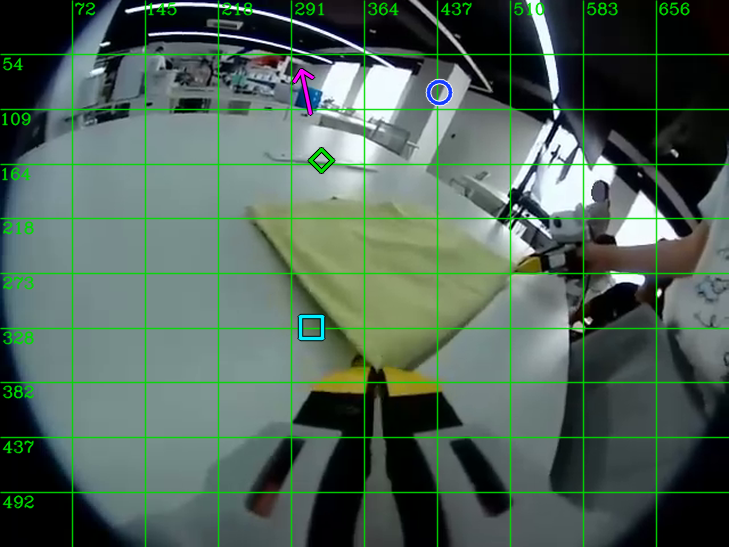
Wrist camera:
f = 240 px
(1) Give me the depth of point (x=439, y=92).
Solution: around 11.3ft
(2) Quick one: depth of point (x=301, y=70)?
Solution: around 12.6ft
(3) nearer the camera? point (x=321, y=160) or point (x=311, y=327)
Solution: point (x=311, y=327)
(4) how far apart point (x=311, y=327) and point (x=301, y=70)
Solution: around 19.6ft
